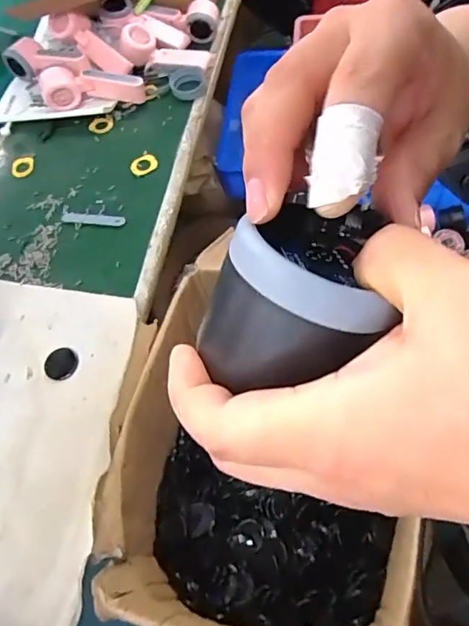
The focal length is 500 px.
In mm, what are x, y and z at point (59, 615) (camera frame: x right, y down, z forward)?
(-157, 266, 524)

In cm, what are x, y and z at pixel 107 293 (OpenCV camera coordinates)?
(-16.0, -3.7, 65.7)

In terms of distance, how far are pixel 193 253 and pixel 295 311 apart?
1.105 meters

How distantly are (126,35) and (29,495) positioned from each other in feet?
2.331

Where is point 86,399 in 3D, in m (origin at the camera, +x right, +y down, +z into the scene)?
(-0.162, 0.085, 0.594)

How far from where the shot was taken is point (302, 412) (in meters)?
0.130

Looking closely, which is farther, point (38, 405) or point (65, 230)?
point (65, 230)

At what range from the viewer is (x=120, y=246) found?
2.260ft

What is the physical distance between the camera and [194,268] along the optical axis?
67.0 centimetres

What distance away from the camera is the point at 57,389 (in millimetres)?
607

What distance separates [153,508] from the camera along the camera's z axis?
0.717 m

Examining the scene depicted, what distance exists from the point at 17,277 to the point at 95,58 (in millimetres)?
417

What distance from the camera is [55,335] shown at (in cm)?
64.0

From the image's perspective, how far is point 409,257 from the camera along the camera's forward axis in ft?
0.418

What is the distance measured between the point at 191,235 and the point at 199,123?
454 mm

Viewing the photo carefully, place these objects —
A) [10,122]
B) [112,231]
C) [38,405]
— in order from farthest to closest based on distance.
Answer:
[10,122] > [112,231] > [38,405]

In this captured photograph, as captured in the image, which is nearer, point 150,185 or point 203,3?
point 150,185

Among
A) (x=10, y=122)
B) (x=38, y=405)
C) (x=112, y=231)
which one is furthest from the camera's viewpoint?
(x=10, y=122)

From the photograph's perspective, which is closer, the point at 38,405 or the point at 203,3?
the point at 38,405

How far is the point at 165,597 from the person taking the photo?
65.7 cm

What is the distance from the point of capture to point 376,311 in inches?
5.45

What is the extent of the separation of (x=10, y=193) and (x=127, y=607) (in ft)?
1.849

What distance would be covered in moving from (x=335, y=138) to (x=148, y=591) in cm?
58.4
